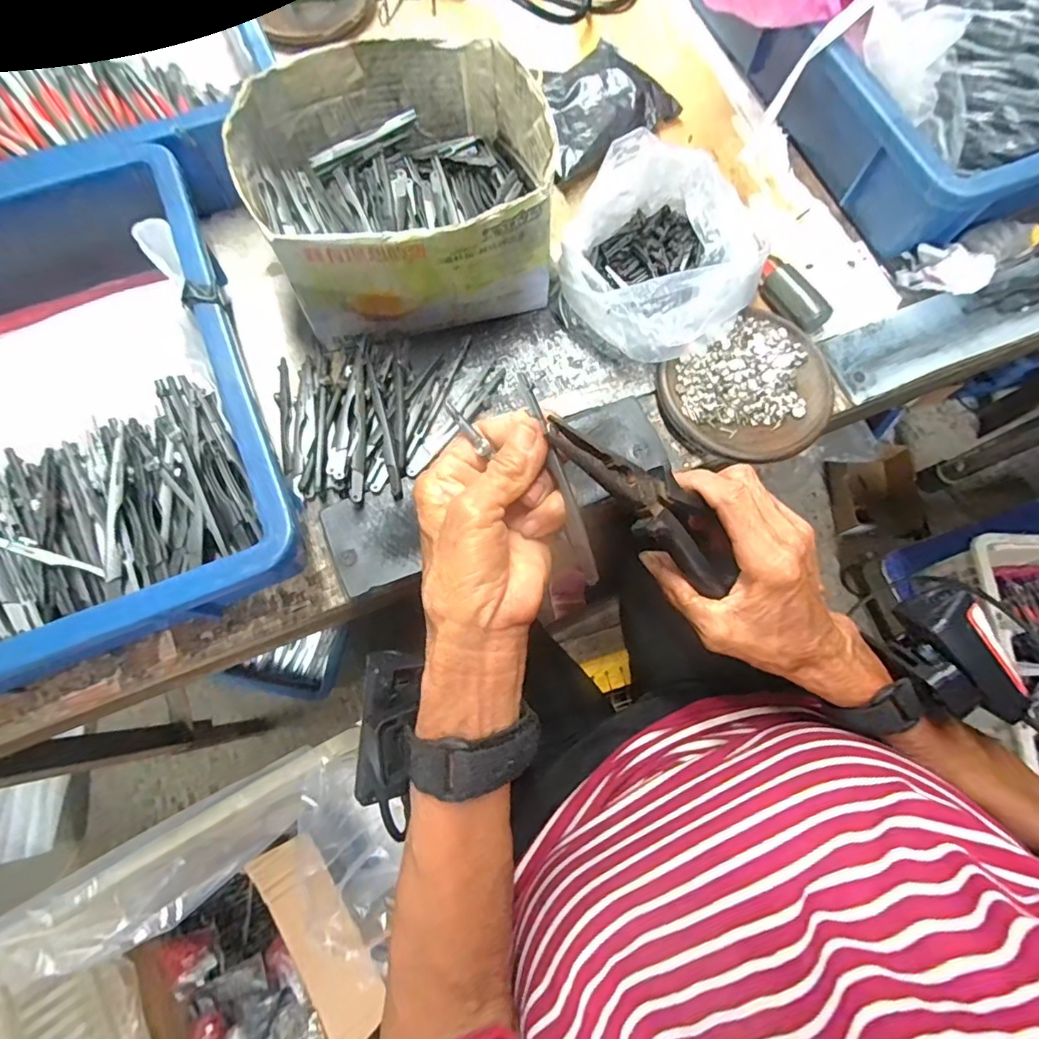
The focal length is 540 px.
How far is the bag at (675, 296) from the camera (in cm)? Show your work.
Edges: (646, 128), (646, 363)
Physical size: about 15.7 cm
Size in pixels = 363 - 128 = 235 px
Distance from the camera = focal length * physical size / size in pixels = 540 * 15.7 / 235 = 36.1 cm
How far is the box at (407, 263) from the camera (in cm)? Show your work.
Edges: (222, 150), (558, 150)
Physical size: about 22.0 cm
Size in pixels = 558 - 222 = 336 px
Distance from the camera = focal length * physical size / size in pixels = 540 * 22.0 / 336 = 35.4 cm
